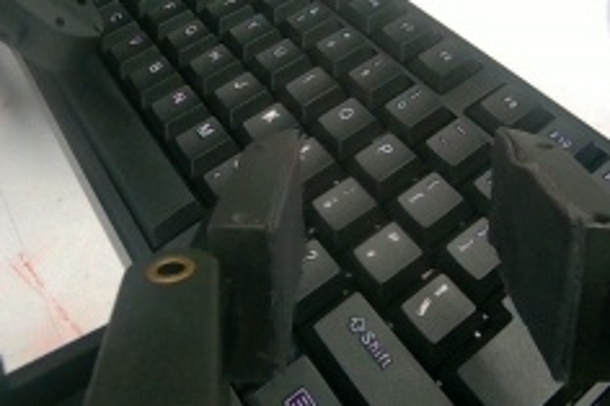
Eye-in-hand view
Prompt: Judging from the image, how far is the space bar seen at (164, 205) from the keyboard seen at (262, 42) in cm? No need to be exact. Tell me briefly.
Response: About 7 cm apart.

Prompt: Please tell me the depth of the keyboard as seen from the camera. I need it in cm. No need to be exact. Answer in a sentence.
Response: It's about 20 cm away.

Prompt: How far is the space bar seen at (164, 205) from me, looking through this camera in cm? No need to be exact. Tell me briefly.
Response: Estimated at 16 cm.

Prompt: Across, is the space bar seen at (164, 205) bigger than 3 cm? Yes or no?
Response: No

